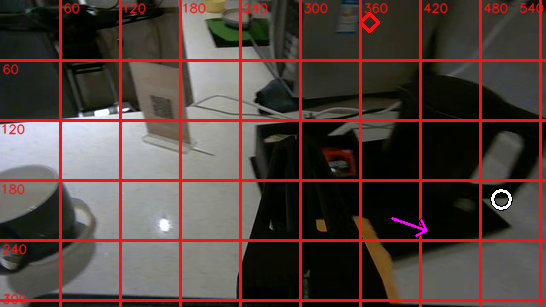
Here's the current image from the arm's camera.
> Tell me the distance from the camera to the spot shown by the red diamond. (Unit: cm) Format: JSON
{"answer_cm": 54.3}
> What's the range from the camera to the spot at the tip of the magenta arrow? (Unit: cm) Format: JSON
{"answer_cm": 38.4}
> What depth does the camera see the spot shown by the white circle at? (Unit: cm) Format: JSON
{"answer_cm": 44.0}
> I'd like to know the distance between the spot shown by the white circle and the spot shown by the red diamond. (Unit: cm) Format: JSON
{"answer_cm": 40.3}
